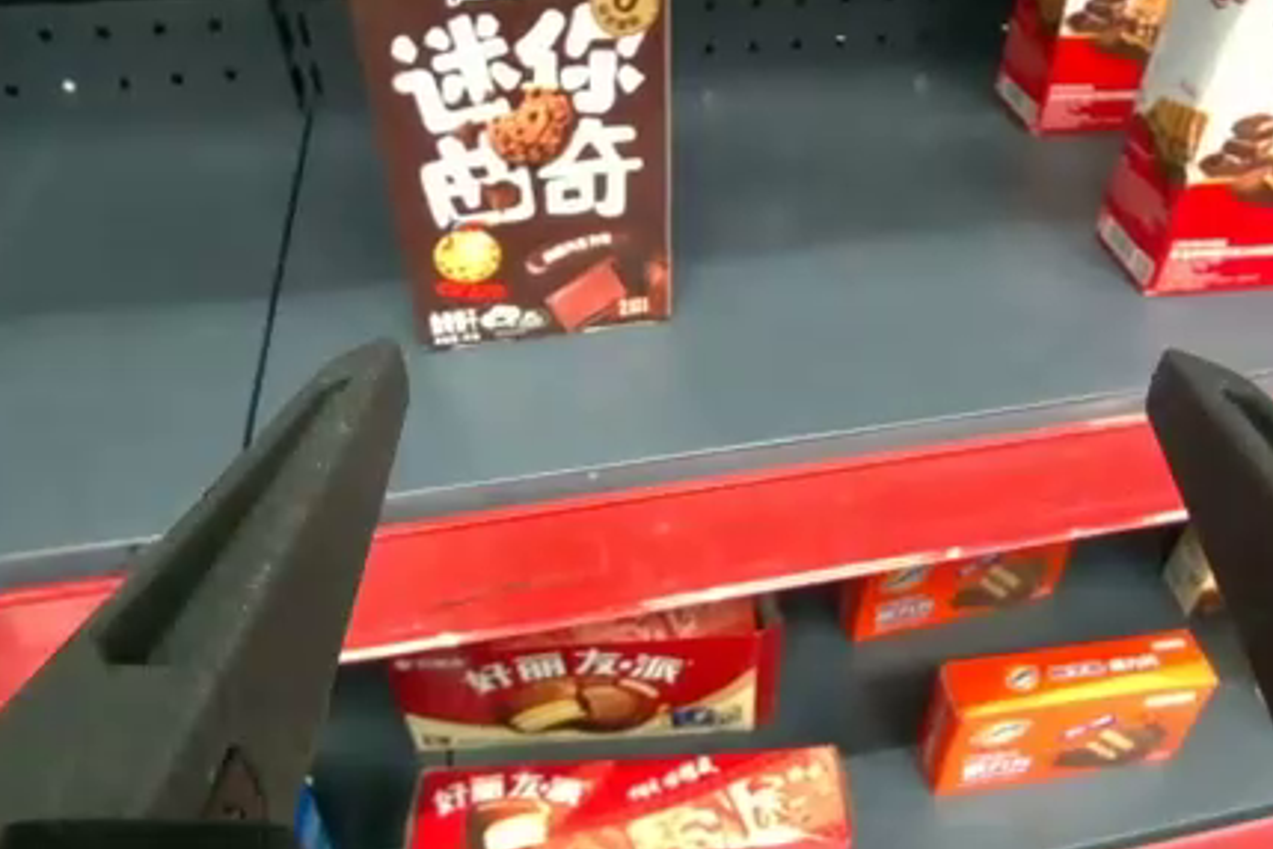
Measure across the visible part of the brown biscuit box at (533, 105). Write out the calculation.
Actual span ≈ 7.8 cm
Opposite edges: (372, 108), (666, 103)
Span in pixels = √((666 − 372)² + (108 − 103)²) = 294 px
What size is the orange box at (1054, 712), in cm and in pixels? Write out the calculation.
Actual span ≈ 14.7 cm
Opposite edges: (928, 730), (1208, 692)
Span in pixels = √((1208 − 928)² + (730 − 692)²) = 283 px
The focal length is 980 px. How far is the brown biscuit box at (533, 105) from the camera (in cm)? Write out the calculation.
Depth = focal length × actual span ÷ span in pixels = 980 × 7.8 ÷ 294 = 26.0 cm
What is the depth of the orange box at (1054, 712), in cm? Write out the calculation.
Depth = focal length × actual span ÷ span in pixels = 980 × 14.7 ÷ 283 = 50.9 cm
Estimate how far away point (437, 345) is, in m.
0.302
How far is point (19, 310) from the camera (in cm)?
33.7
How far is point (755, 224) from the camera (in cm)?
35.4
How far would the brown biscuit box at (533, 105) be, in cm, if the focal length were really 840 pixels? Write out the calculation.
Depth = focal length × actual span ÷ span in pixels = 840 × 7.8 ÷ 294 = 22.3 cm
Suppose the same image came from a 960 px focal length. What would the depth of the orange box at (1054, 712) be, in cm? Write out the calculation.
Depth = focal length × actual span ÷ span in pixels = 960 × 14.7 ÷ 283 = 49.9 cm
